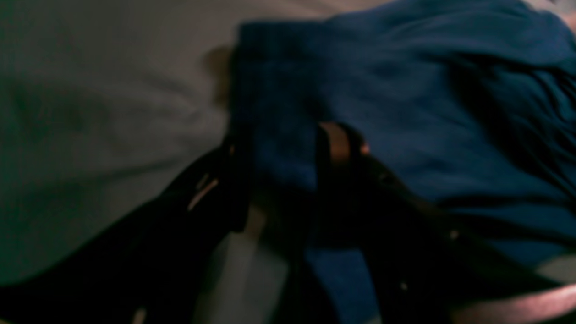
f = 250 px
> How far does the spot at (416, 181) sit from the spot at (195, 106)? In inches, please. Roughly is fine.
About 6 inches.
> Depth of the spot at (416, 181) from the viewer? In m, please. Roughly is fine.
I'd estimate 0.15 meters.
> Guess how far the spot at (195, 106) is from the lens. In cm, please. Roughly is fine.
Roughly 14 centimeters.
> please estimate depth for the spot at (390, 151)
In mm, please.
Roughly 152 millimeters.
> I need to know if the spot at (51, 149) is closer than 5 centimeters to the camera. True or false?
False.
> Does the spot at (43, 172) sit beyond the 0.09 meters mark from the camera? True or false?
True.
